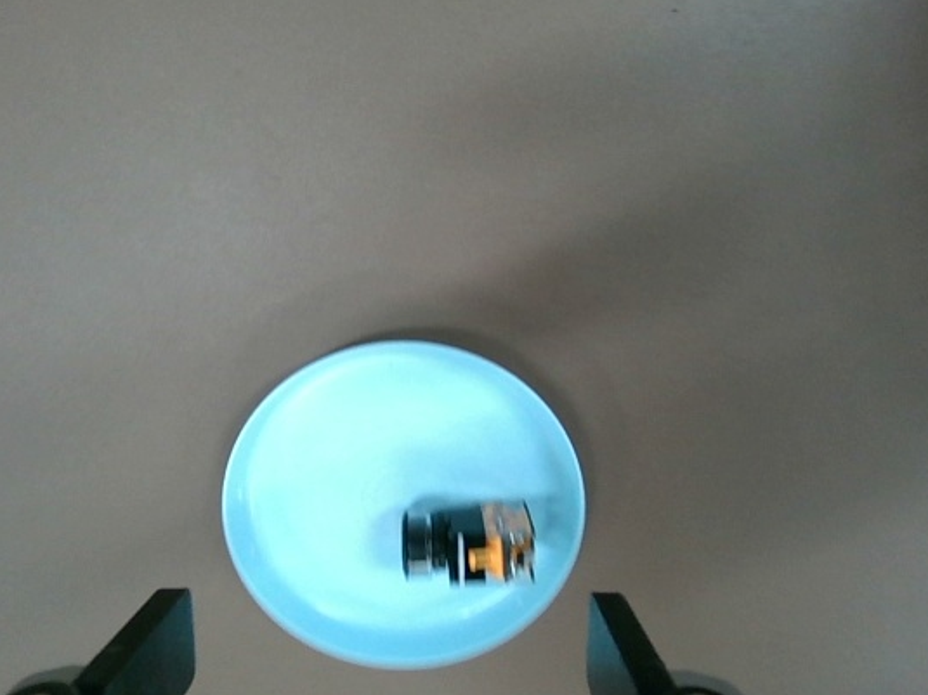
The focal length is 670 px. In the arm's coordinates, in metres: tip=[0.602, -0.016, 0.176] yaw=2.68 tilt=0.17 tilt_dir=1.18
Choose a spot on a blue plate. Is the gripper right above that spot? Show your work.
Blue plate: at (382, 428)
Spot straight below the gripper: (407, 405)
Gap right in the image ≈ -0.013 m
Gap up in the image ≈ -0.012 m
Image right, in the arm's axes = (cos(yaw), sin(yaw)) = (cos(2.68), sin(2.68)) = (-0.895, 0.445)
Image up, in the arm's axes = (-sin(yaw), cos(yaw)) = (-0.445, -0.895)
Move = gap right × image right + gap up × image up = -0.013 × (-0.895, 0.445) + (-0.012) × (-0.445, -0.895) = (0.017, 0.005) m
Target = tip + move = (0.602, -0.016) + (0.017, 0.005) = (0.619, -0.011) m
Distance to move = √(0.017² + 0.005²) = 0.018 m
Lined up (within 0.02 m)? 0.018 < 0.02, so yes
